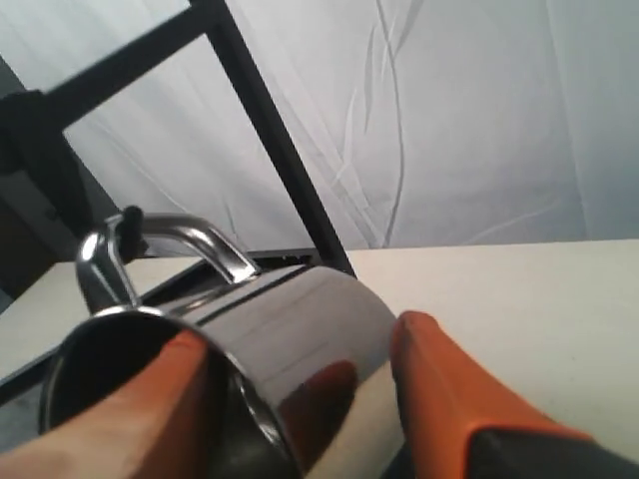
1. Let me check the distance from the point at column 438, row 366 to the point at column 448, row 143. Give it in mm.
478 mm
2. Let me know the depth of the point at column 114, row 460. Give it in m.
0.061 m
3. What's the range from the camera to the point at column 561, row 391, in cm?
34.6 cm
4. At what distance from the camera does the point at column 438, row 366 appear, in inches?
3.5 in
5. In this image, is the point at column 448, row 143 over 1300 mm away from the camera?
Nope
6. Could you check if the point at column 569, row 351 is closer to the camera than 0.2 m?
Nope
